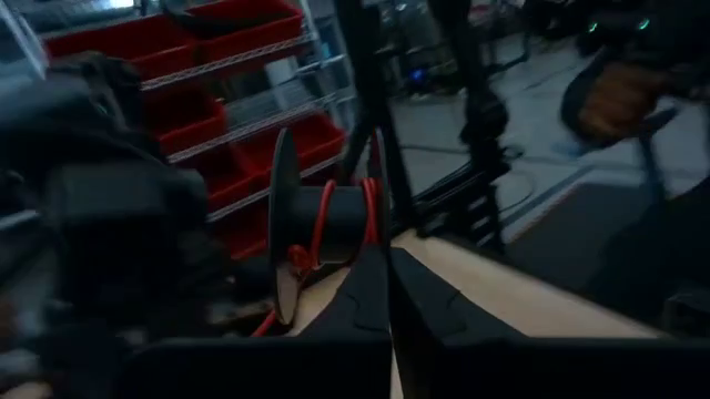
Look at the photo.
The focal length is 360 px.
Q1. For this image, is the camera closer to the spot at pixel <561, 202> or not, when compared with the spot at pixel <151, 208>?
A. No
B. Yes
A1. A.

Q2. What's the camera depth reading for the spot at pixel <518, 185>?
A. 14.9 feet
B. 8.0 feet
A2. B.

Q3. Estimate, in the real 3D scene, the distance from the spot at pixel <318, 115> to the spot at pixel <222, 201>.
A. 3.7 feet
B. 2.5 feet
A3. B.

Q4. Determine whether the spot at pixel <222, 201> or the spot at pixel <318, 115> is closer to the camera.
A. the spot at pixel <318, 115>
B. the spot at pixel <222, 201>
A4. B.

Q5. What distance separates the spot at pixel <371, 39> from the camera?
A. 0.8 feet
B. 1.8 feet
A5. B.

Q6. What is the distance between the camera and the spot at pixel <625, 206>?
A. 2.4 feet
B. 5.9 feet
C. 3.7 feet
A6. B.

